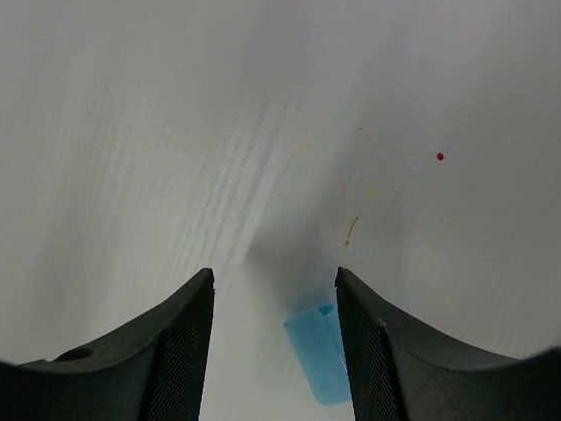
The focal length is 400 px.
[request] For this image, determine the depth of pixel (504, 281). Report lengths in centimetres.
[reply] 15.7
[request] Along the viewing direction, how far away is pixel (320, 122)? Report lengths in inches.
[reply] 6.4
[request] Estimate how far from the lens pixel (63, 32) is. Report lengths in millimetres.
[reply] 176
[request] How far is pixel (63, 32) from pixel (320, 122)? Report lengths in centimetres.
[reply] 12.1
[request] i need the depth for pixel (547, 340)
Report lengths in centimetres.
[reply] 15.6
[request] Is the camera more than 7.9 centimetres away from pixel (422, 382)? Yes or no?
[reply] No.
